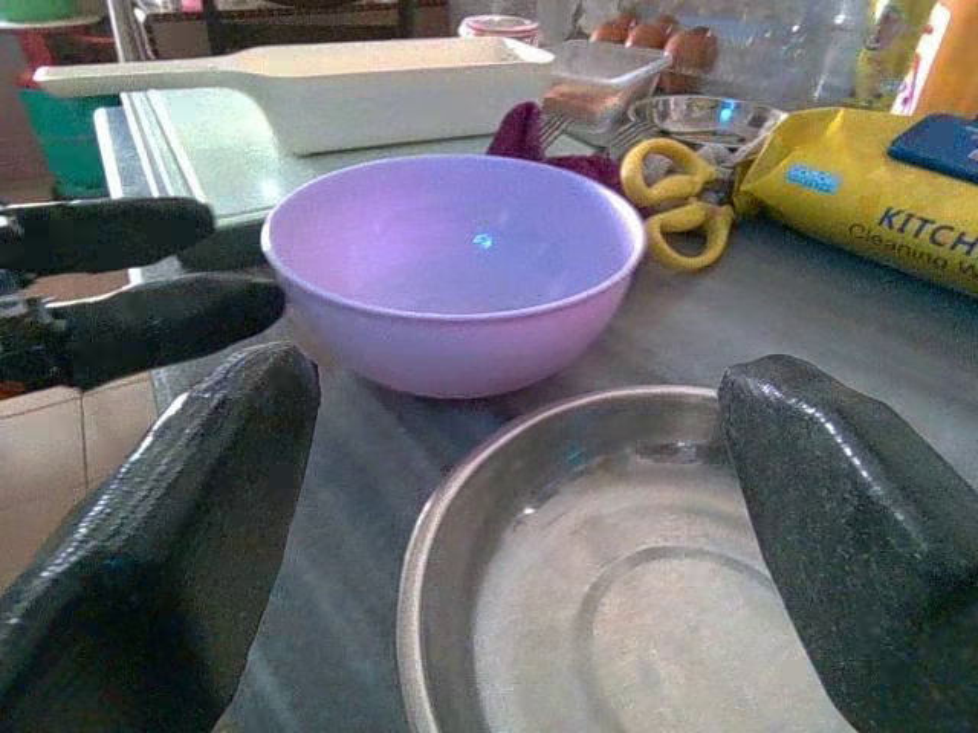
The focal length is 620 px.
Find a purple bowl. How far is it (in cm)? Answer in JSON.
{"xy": [453, 275], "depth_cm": 29.1}
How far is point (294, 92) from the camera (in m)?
0.383
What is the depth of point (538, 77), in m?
0.440
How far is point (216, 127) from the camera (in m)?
0.477
